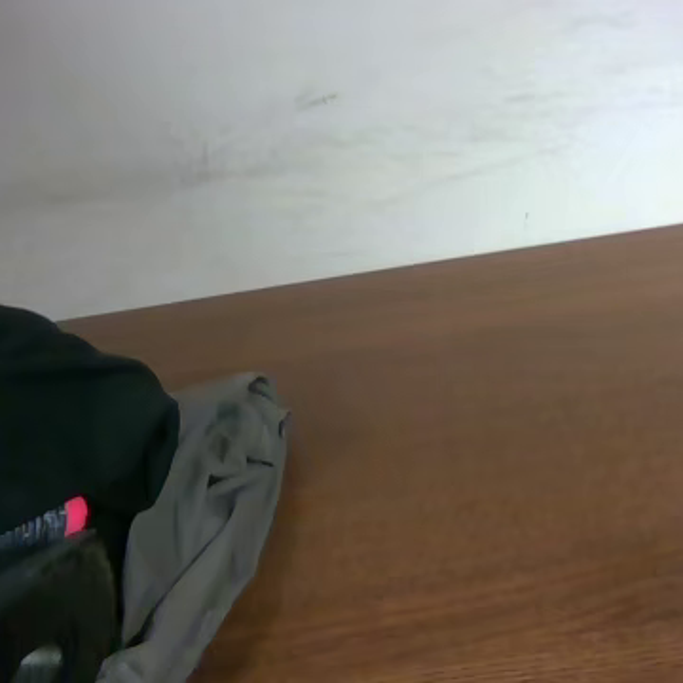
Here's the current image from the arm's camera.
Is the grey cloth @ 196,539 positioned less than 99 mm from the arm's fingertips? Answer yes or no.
No
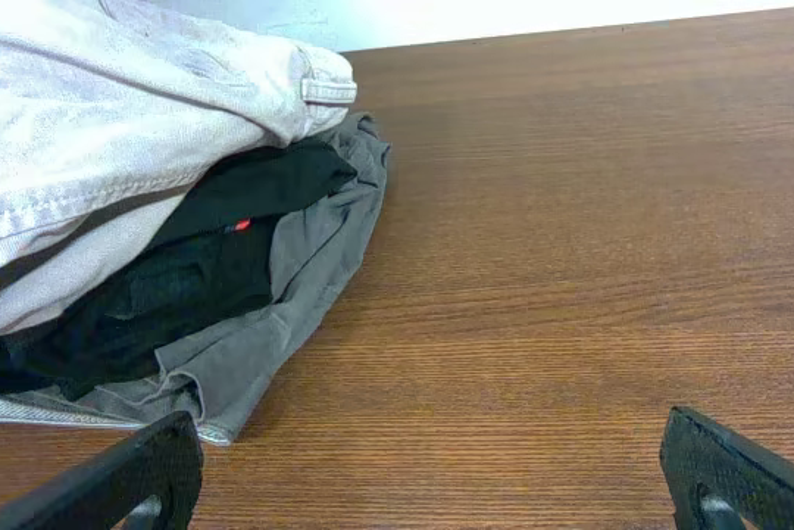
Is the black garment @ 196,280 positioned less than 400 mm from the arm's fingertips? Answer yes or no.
Yes
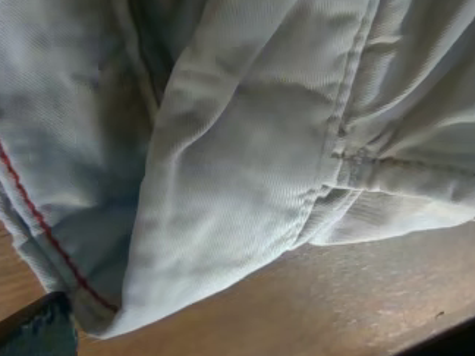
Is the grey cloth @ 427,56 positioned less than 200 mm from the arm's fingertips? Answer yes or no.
Yes
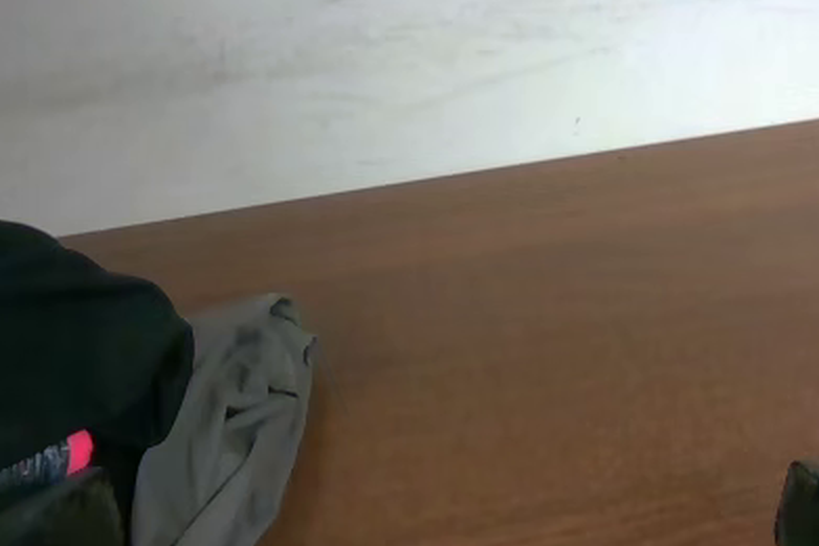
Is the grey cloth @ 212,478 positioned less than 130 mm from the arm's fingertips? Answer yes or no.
No
